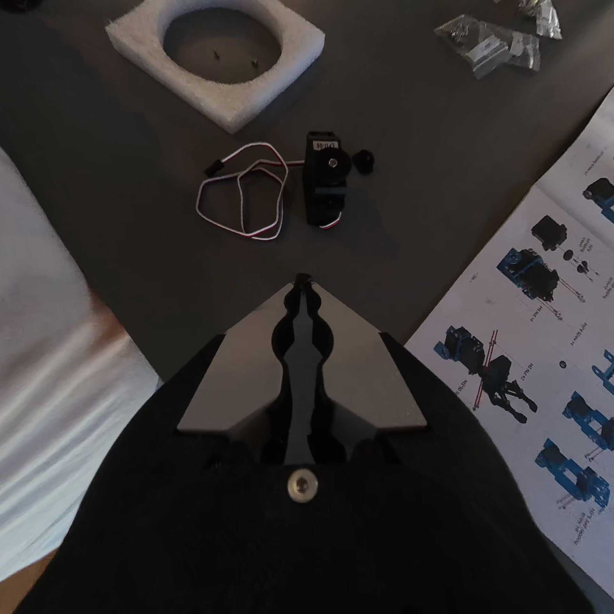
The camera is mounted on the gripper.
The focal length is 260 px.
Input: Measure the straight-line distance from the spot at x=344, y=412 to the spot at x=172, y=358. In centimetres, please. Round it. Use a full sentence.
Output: Between the spot at x=344, y=412 and the spot at x=172, y=358, the distance is 13 cm.
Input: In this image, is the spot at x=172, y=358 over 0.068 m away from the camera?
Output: yep
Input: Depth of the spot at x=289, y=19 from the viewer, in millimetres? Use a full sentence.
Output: Measured from the camera, the spot at x=289, y=19 is 206 mm away.
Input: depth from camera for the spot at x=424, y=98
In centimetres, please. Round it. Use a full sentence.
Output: Seen from the camera, the spot at x=424, y=98 lies at a depth of 22 cm.
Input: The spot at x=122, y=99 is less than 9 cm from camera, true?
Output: nope
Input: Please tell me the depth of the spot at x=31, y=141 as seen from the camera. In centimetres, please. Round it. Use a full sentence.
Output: Along the camera's viewing axis, the spot at x=31, y=141 is 18 cm out.
